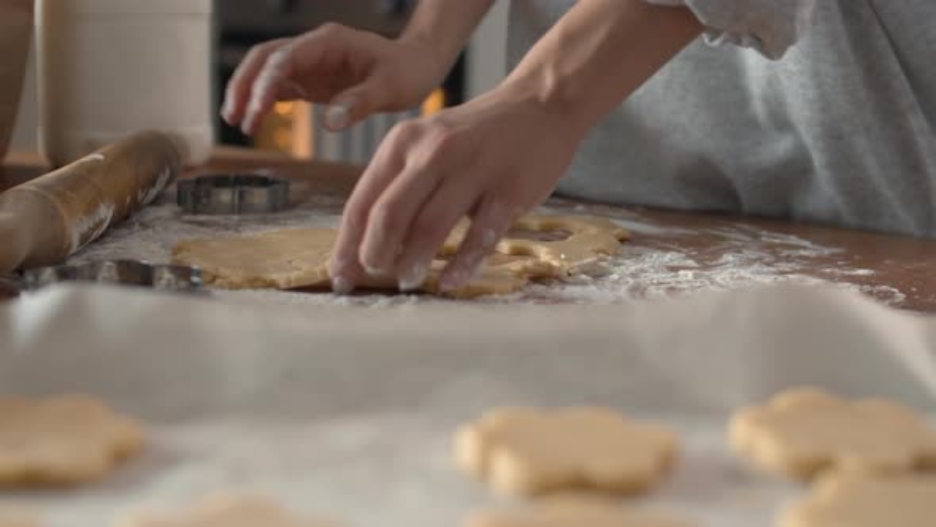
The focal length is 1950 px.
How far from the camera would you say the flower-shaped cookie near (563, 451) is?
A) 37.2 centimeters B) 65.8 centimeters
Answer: B)
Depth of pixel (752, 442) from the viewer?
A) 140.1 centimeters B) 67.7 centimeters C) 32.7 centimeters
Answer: B)
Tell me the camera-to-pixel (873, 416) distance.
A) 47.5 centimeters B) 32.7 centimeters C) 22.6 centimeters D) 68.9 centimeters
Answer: D)
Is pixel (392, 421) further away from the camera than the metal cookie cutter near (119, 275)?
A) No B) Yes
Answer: A)
